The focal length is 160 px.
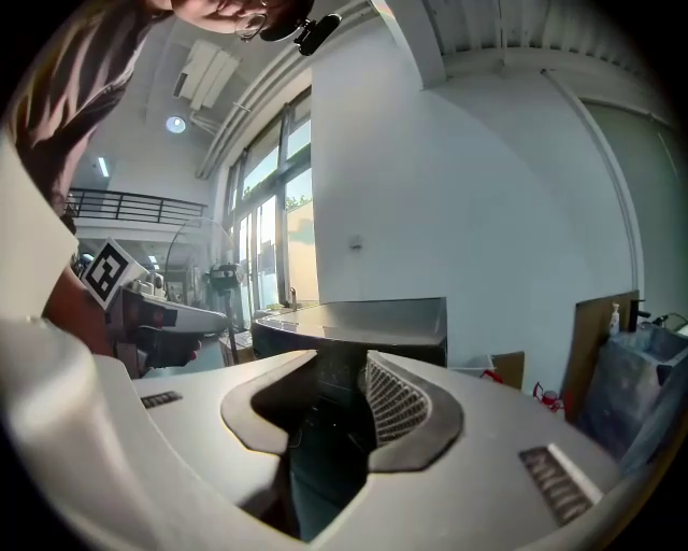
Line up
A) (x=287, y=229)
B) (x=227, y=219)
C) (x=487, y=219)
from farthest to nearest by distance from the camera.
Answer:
(x=227, y=219) → (x=287, y=229) → (x=487, y=219)

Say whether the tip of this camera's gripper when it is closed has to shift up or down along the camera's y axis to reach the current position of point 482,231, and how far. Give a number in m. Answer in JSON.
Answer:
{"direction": "up", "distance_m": 0.281}

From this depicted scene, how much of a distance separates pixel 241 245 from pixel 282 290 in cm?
166.8

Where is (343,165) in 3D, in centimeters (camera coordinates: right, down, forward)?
(-1.6, -87.0, 117.1)

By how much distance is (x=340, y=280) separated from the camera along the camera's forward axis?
1.238 m

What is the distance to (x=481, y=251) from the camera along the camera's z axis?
2.428ft

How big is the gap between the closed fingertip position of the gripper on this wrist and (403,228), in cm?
99.3

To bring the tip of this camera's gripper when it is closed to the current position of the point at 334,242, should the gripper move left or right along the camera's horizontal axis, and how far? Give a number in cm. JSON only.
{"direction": "left", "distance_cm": 7.5}

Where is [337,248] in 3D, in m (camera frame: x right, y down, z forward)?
(-0.065, -0.196, 1.240)

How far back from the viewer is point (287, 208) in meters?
2.105

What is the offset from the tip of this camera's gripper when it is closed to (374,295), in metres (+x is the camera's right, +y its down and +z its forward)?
(0.206, 0.097, 0.990)

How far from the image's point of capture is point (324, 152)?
127.2 cm

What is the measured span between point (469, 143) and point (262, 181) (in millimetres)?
2923

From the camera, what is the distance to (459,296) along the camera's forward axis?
81.4 centimetres

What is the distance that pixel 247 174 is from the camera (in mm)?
2928

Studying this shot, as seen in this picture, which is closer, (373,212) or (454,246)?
(454,246)

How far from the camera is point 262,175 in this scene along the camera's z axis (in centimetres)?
252.5

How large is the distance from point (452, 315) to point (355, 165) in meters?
1.238

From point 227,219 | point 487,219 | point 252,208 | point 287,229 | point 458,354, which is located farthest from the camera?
point 227,219

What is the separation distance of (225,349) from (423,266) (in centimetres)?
175.4

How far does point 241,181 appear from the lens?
314.0cm

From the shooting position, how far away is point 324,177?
128.1 cm

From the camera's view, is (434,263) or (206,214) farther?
(206,214)

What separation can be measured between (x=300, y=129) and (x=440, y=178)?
7.603ft

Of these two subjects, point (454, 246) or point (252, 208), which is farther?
point (252, 208)

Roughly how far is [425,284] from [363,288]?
412 mm

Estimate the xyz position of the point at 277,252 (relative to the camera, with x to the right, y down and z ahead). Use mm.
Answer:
(-948, -297, 2181)
